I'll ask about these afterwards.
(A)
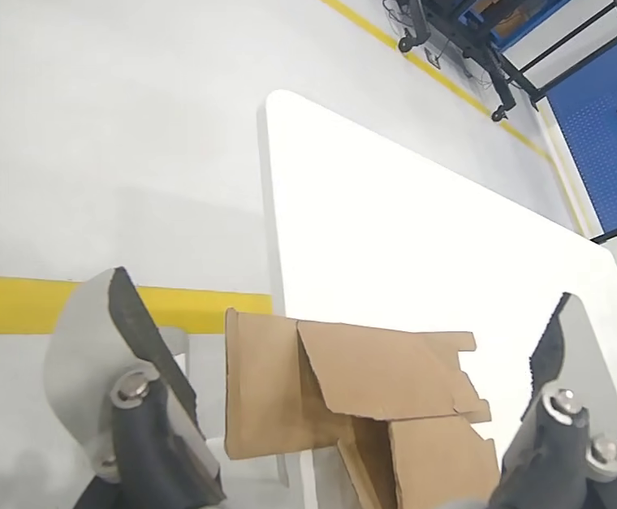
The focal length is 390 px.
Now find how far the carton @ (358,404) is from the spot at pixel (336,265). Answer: 0.107 m
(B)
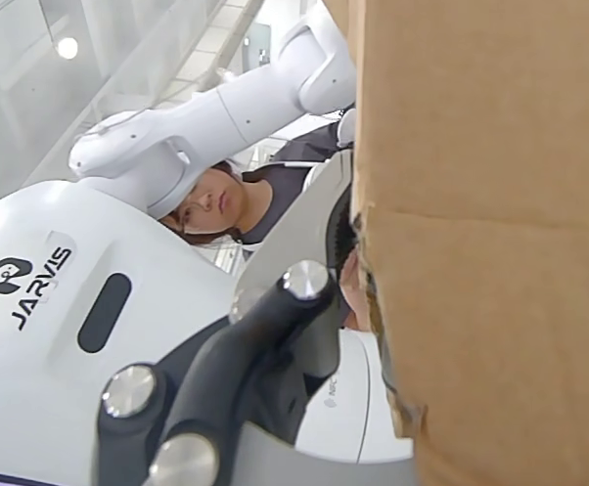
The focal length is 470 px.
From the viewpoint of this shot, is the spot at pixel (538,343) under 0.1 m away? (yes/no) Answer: yes
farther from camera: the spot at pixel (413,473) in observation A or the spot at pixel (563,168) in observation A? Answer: the spot at pixel (563,168) in observation A
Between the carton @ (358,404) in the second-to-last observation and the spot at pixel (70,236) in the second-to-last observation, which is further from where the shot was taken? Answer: the spot at pixel (70,236) in the second-to-last observation
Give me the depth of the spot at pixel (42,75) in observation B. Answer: 4.911 m
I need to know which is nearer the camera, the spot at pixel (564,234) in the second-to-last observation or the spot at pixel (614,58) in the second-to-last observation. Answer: the spot at pixel (564,234) in the second-to-last observation
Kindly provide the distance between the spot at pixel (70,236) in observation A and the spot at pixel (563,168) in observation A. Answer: 3.809 m
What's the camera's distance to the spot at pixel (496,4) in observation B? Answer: 0.078 m
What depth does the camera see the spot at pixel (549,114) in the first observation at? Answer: 3.482 m
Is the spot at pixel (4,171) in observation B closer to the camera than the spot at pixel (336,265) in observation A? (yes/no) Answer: no
